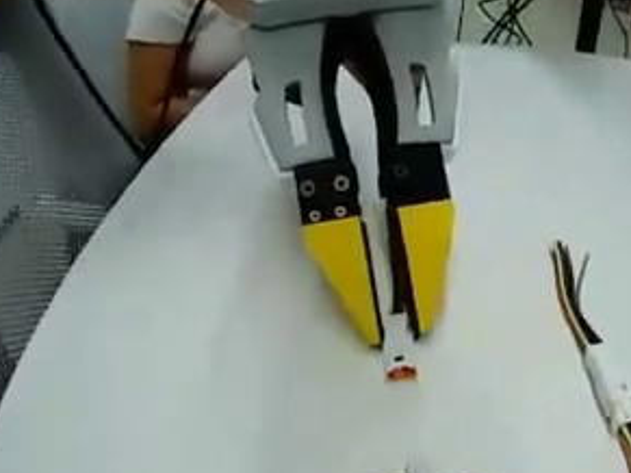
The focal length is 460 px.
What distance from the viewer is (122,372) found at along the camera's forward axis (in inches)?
6.81

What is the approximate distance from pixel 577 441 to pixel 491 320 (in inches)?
2.37

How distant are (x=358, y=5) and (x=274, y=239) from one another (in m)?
0.118

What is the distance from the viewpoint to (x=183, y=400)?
0.159 metres

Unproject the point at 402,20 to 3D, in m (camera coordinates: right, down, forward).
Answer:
(0.030, -0.085, 0.164)

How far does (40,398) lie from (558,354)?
8.50 inches

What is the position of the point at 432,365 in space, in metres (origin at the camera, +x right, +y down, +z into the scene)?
(0.041, 0.046, 0.154)

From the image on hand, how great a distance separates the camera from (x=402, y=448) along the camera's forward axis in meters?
0.131

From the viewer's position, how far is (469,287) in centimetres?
18.2

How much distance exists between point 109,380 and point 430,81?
0.174 meters

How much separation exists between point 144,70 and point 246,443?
679mm

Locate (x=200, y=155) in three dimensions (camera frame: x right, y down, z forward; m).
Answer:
(-0.085, -0.059, 0.323)

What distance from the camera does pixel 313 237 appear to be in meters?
0.160

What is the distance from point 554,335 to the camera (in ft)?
0.508

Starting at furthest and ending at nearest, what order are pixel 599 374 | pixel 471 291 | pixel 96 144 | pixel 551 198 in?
pixel 96 144, pixel 551 198, pixel 471 291, pixel 599 374

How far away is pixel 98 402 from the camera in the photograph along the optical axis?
0.532ft

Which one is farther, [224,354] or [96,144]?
[96,144]

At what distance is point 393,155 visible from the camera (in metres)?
0.163

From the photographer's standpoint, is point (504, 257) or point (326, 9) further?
point (504, 257)

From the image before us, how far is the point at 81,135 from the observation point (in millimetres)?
298

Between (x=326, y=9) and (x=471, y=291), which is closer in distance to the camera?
(x=326, y=9)

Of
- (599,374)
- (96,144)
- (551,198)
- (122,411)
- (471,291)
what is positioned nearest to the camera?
(599,374)

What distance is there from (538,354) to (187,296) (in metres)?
0.151
